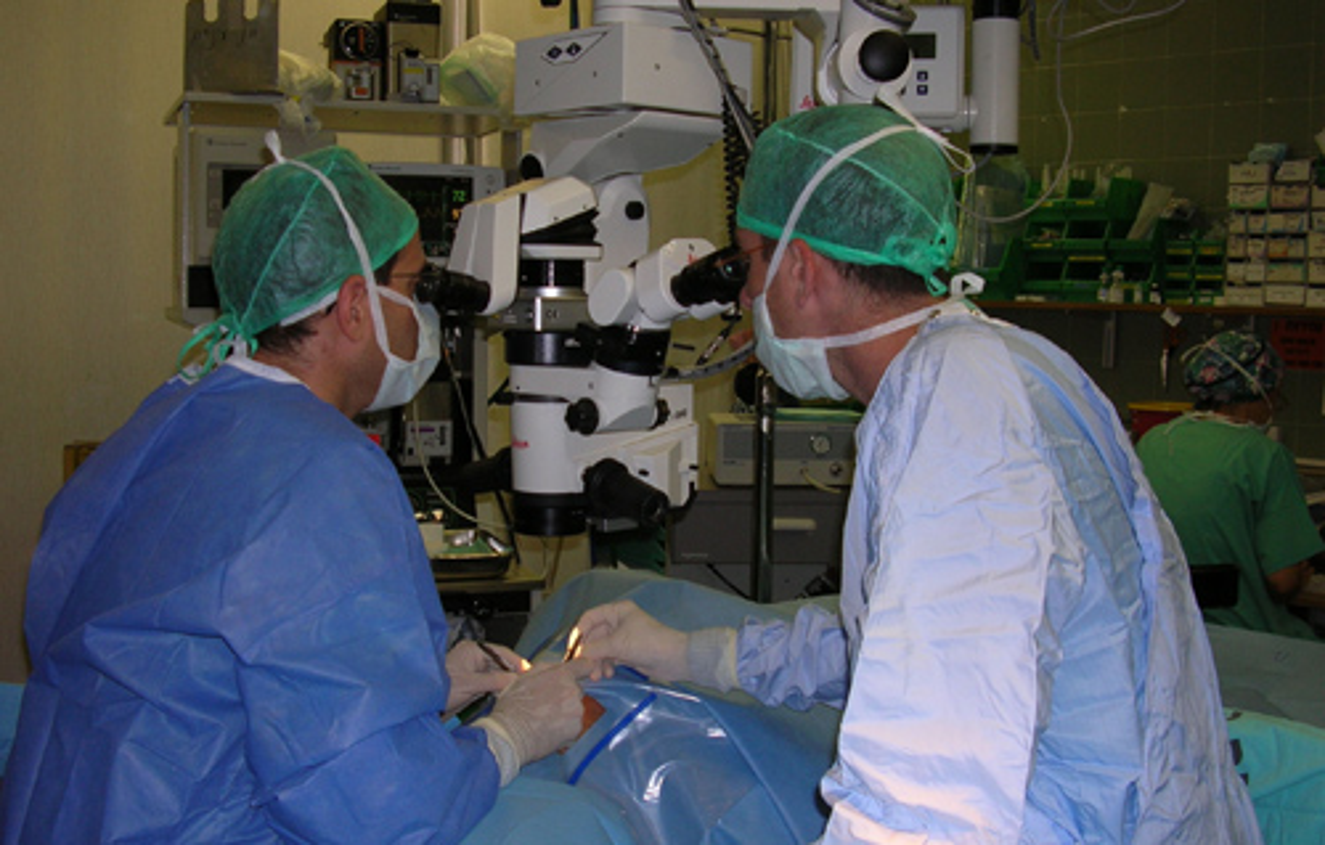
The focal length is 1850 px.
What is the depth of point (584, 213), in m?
2.221
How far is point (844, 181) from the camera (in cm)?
185.9
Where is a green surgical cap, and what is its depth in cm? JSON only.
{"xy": [854, 192], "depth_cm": 185.1}
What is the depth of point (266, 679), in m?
1.752
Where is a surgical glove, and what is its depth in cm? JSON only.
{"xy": [655, 647], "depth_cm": 226.1}
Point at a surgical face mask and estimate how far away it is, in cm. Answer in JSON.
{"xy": [425, 316], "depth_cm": 210.0}
